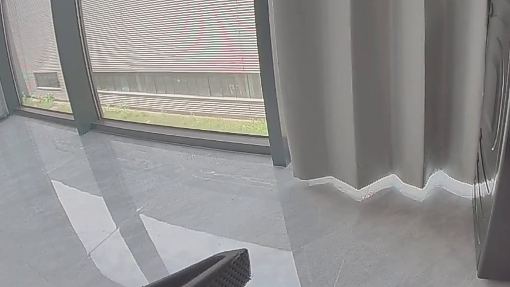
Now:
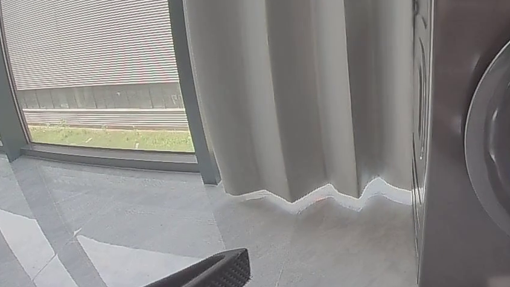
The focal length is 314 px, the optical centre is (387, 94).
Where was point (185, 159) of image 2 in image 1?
[258, 142]
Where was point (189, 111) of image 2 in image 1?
[266, 96]
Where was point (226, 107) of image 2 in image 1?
[304, 94]
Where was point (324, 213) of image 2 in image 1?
[388, 200]
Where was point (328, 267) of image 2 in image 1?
[392, 249]
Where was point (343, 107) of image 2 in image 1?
[416, 101]
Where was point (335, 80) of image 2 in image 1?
[410, 75]
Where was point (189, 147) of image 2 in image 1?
[262, 131]
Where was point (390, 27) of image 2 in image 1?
[464, 27]
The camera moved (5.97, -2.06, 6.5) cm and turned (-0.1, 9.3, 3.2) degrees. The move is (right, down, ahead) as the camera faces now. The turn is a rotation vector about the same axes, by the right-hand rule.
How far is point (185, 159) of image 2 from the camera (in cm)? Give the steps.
Match in image 1: (258, 142)
Lens distortion: too large to triangulate
Depth by eye ≈ 118.8 cm
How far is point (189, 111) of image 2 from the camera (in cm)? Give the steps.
Match in image 1: (266, 96)
Lens distortion: too large to triangulate
Depth by eye ≈ 99.0 cm
